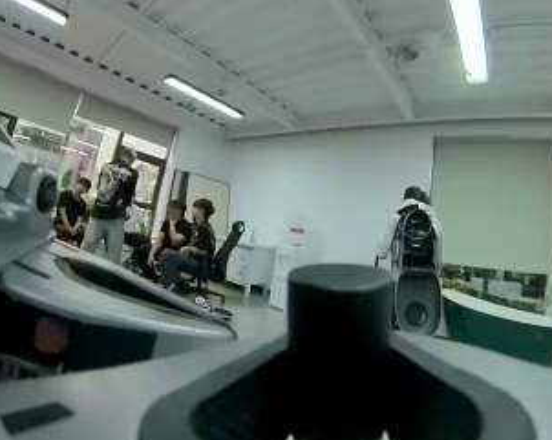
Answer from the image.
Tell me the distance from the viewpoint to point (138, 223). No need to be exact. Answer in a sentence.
The depth is 4.8 m.
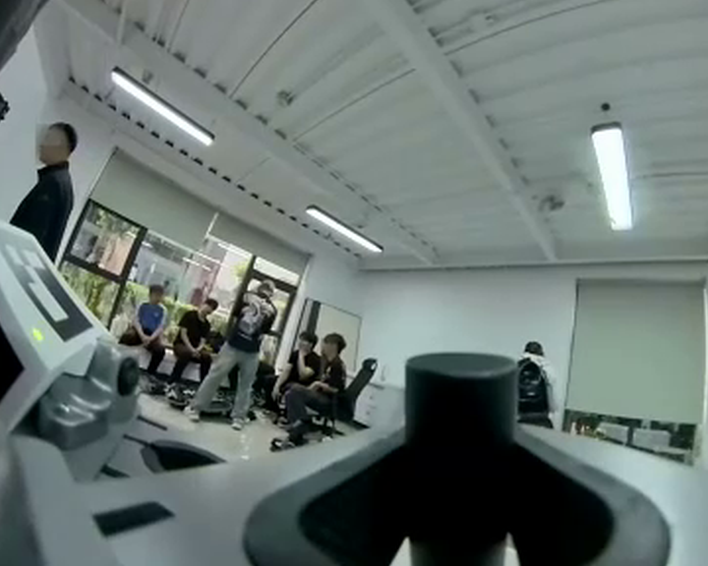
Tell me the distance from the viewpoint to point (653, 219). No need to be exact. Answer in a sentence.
The depth is 1.8 m.
